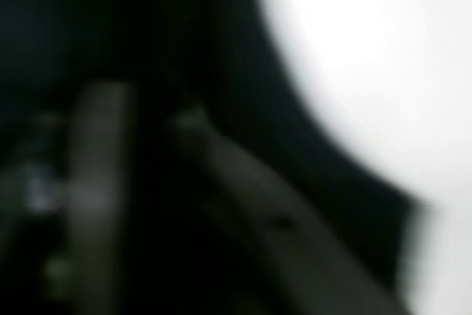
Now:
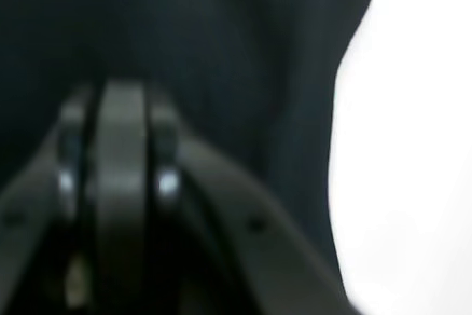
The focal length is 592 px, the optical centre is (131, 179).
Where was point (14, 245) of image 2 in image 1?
on the gripper
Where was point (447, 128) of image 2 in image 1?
out of view
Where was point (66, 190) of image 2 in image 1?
on the gripper
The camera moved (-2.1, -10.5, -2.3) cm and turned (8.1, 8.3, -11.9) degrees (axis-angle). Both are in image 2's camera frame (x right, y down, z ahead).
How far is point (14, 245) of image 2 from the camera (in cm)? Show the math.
Match in image 1: it moves with the camera, so can't triangulate
Estimated depth ≈ 8.1 cm
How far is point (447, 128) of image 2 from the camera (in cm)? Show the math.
Match in image 1: out of view, so can't triangulate
Estimated depth ≈ 19.0 cm
